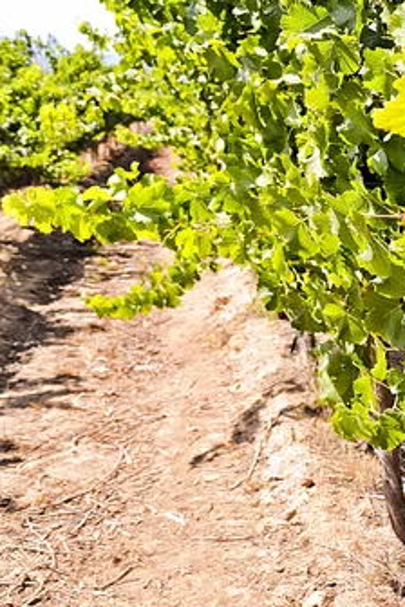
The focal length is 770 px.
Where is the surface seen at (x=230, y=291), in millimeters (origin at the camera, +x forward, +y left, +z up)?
(8255, -304, 132)

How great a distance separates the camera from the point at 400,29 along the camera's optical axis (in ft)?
5.11

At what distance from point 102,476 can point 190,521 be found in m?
0.86

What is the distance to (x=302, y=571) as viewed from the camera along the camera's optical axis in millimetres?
3541

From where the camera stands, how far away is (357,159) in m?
2.36

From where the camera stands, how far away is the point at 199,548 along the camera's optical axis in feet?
13.0

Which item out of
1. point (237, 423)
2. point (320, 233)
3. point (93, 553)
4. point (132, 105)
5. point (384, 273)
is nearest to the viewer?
point (384, 273)

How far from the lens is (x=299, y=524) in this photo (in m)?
3.92

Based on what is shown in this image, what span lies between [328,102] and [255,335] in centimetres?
475

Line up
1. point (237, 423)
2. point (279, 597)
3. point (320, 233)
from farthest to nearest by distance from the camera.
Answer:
point (237, 423), point (279, 597), point (320, 233)

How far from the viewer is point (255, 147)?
10.1ft

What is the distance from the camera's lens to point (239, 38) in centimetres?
339

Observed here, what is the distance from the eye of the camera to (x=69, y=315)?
29.0 feet

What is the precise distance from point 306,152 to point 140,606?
2163 millimetres

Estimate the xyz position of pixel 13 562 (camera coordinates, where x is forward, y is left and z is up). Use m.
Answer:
(3.97, 0.93, -1.28)

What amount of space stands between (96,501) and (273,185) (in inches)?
109

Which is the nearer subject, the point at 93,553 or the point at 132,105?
the point at 93,553

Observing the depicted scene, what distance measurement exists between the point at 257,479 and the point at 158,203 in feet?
8.46

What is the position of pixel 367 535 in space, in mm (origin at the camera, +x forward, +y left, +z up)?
(3651, -780, -1089)

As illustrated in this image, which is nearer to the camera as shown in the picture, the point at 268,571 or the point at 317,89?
the point at 317,89

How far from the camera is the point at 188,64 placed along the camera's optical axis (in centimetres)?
458

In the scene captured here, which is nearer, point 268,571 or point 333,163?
point 333,163

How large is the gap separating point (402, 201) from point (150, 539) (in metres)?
2.58
